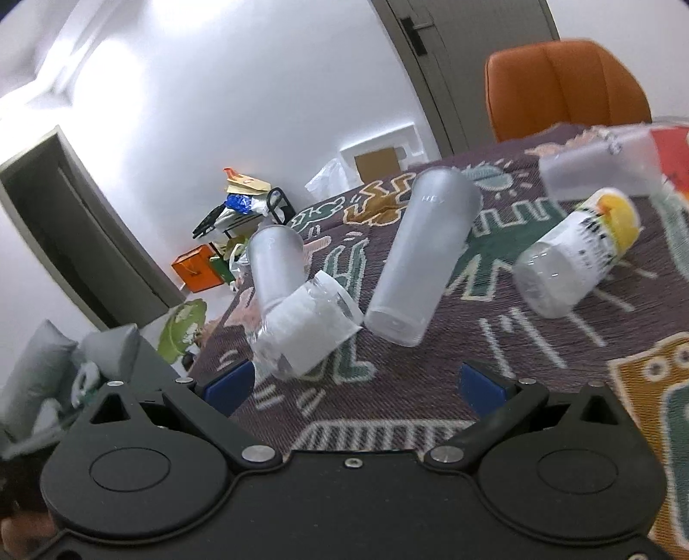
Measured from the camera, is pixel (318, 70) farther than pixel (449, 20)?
Yes.

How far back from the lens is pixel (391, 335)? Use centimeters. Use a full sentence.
Seen from the camera, pixel (391, 335) lies at a depth of 27.6cm.

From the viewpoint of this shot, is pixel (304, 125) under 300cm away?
Yes.

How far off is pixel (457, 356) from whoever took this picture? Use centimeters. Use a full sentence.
Pixel (457, 356) is at a depth of 25.3cm.

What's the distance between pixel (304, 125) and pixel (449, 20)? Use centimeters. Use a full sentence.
The straight-line distance between pixel (304, 125) and pixel (449, 20) is 100.9cm.

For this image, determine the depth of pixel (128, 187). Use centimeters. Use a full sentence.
Relative to the camera, pixel (128, 187) sits at a depth of 209.7cm.

